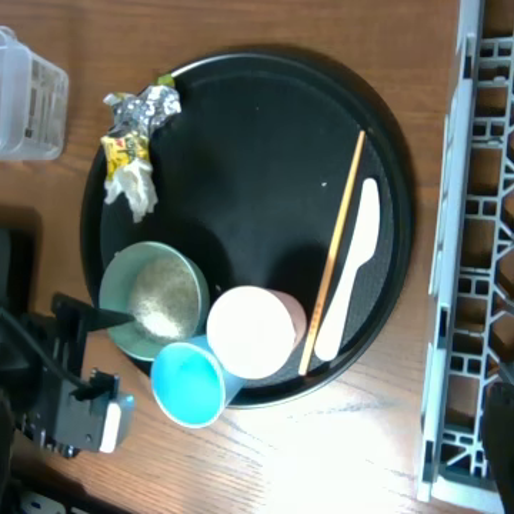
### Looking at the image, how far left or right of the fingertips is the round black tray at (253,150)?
right: 0.4 centimetres

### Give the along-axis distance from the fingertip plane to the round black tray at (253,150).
approx. 40.8 centimetres

